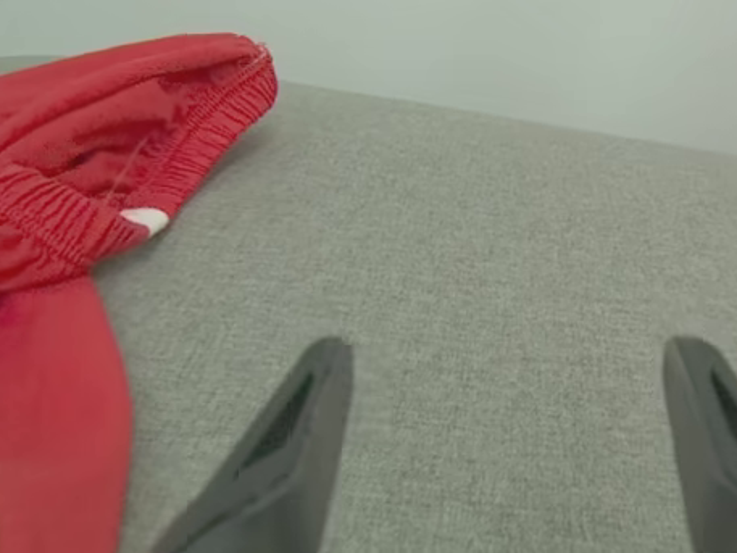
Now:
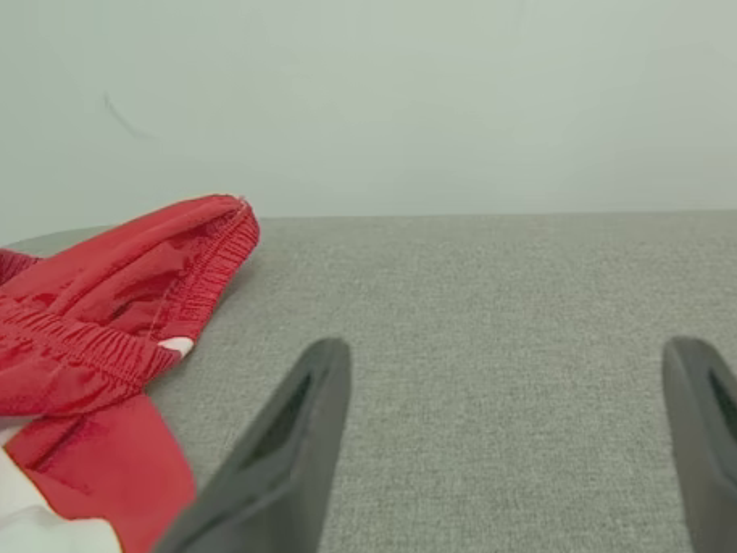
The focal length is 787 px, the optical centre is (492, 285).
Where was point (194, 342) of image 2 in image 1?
[170, 218]
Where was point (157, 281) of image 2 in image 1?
[133, 129]
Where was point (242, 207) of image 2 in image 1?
[260, 55]
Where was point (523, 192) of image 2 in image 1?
[585, 108]
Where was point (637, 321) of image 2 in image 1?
out of view
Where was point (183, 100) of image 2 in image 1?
out of view
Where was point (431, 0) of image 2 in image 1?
out of view
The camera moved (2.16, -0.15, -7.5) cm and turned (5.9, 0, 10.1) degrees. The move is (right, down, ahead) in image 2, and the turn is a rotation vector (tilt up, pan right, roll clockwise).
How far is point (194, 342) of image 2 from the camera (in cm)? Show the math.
In image 1: (170, 218)
Lens distortion: small
Without the rotation = (170, 218) rotated by (-5.9, 0, -10.1) degrees = (170, 356)
Disparity in x = 170 − 194 = -24 px
Pixels from centre = 170 − 492 = -322 px
Depth = (focal length × move right − pixels from centre × move ahead) / disparity = (787 × 2.16 − (-322) × (-7.5)) / (-24) = (1699.92 − 2415) / (-24) = -715.08 / (-24) = 29.8 cm
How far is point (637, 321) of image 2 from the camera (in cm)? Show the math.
In image 1: out of view, so can't triangulate
Estimated depth ≈ 32.0 cm
